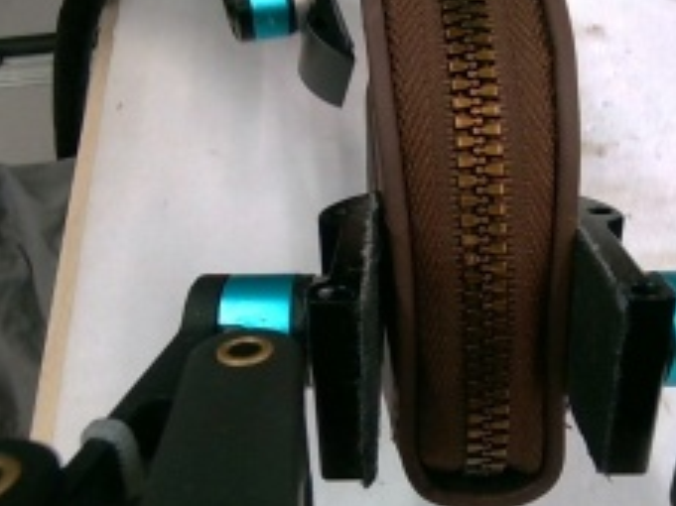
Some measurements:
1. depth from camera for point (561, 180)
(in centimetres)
Approx. 9.0 cm.
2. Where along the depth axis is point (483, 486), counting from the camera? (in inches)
Approx. 3.9 in.
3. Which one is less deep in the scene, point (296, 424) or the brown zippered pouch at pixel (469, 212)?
Point (296, 424).
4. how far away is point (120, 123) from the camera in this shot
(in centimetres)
Approx. 27.0 cm.
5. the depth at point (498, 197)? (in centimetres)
Approx. 8.9 cm.
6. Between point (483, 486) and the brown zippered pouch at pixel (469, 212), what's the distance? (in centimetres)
Approx. 4.4 cm.
